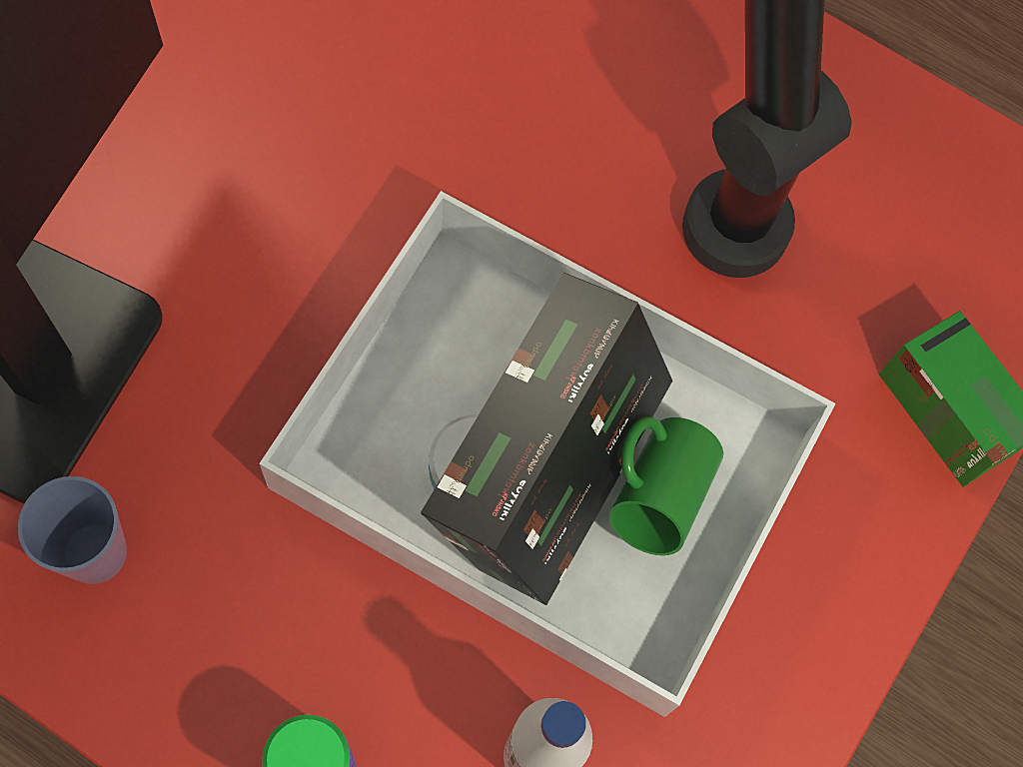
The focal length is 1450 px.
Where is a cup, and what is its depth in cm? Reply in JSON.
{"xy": [73, 530], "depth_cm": 125.3}
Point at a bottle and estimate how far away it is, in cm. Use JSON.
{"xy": [549, 736], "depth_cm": 99.9}
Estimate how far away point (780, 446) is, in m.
1.324
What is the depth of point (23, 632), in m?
1.230
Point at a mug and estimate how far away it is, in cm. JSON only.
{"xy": [664, 483], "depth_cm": 121.3}
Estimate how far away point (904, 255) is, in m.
1.402
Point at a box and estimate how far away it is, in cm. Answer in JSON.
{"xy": [958, 396], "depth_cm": 127.1}
